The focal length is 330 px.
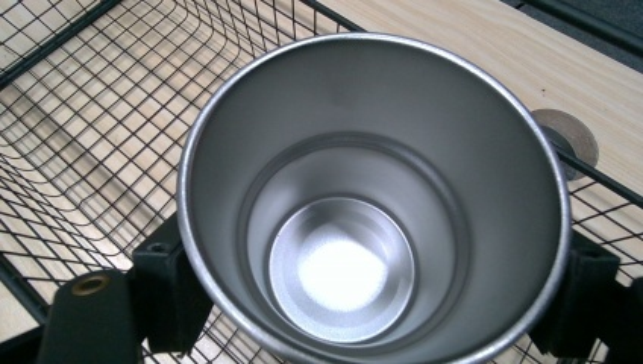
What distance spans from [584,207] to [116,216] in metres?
0.266

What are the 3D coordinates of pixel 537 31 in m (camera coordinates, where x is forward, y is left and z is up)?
(0.227, -0.151, 0.106)

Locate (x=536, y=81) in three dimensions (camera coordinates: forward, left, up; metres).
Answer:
(0.213, -0.141, 0.067)

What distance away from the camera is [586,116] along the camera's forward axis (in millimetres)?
204

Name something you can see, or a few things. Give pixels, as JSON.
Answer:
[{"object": "steel cup", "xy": [372, 197]}]

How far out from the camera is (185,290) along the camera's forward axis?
0.071 meters

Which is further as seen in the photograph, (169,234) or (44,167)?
(44,167)

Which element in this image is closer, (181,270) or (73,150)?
(181,270)

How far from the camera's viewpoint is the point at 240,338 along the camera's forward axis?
163mm

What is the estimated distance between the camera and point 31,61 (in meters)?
0.219

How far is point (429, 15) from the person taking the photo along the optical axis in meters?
0.235

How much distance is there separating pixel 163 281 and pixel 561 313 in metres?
0.080

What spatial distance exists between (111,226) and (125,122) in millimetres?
67

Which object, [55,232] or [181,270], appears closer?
[181,270]

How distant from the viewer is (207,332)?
0.539ft

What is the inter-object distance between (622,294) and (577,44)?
0.755 feet

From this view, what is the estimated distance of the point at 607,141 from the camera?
0.198 metres

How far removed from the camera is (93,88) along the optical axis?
21.4 centimetres
